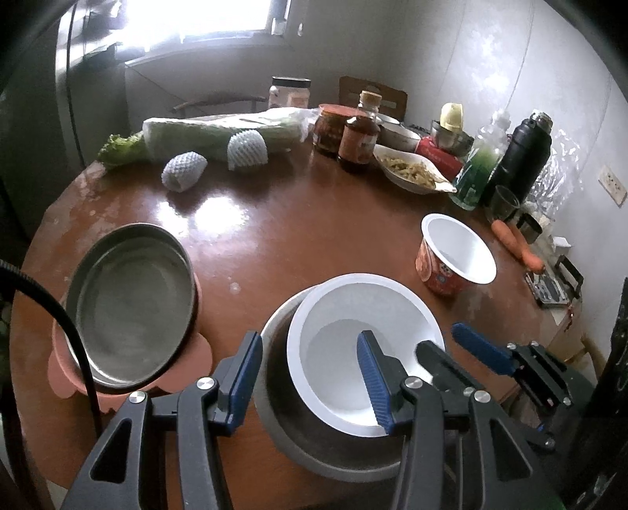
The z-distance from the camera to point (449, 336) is 22.1 centimetres.
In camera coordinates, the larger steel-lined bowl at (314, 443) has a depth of 11.3 centimetres.
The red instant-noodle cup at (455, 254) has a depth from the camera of 28.5 centimetres.
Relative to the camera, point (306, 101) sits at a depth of 47.0 centimetres.
